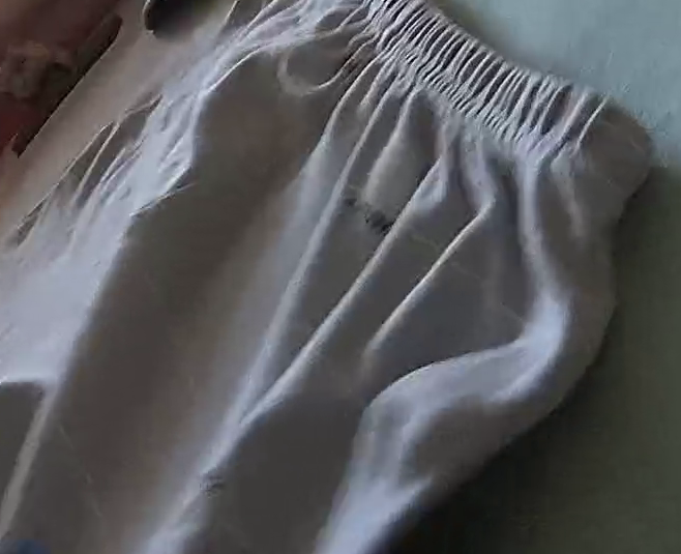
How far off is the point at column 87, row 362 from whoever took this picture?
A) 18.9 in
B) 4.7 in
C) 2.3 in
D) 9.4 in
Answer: D
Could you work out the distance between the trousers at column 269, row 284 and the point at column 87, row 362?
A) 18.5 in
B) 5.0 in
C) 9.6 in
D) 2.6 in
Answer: D
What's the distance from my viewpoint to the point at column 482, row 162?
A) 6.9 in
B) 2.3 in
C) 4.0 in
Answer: A
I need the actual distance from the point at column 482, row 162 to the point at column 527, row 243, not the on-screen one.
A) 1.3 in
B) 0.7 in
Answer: A
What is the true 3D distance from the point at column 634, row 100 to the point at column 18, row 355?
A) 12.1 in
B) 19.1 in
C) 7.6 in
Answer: A
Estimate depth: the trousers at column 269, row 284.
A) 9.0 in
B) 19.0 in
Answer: A
